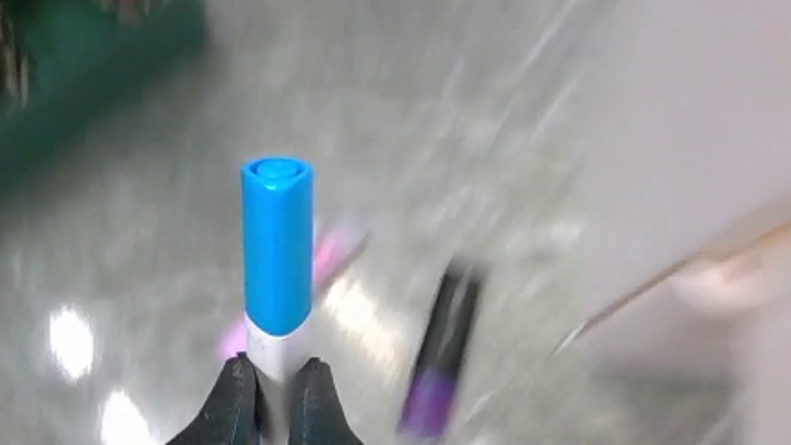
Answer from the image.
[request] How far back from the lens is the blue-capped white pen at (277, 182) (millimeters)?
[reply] 117 mm
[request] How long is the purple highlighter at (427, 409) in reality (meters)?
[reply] 0.104 m
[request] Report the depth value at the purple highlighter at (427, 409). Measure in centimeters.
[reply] 40.7 cm
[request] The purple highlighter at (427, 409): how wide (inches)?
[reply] 1.0 in
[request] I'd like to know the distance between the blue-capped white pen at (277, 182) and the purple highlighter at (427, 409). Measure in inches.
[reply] 12.3 in
